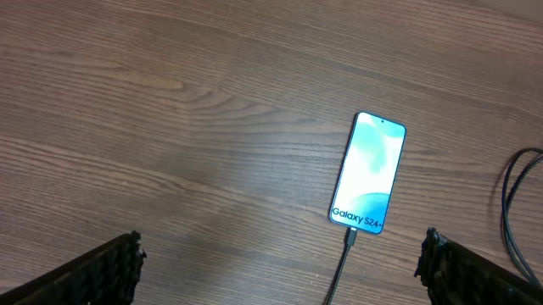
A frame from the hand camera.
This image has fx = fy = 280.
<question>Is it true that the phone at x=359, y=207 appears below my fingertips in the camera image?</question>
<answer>No.</answer>
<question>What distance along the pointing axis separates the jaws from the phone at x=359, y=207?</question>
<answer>Approximately 22.7 cm.</answer>
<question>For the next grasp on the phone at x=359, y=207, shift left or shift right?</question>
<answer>Looks like right.</answer>
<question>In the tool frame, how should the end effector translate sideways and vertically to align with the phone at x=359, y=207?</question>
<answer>You'd move 11.6 cm right and 15.5 cm down.</answer>
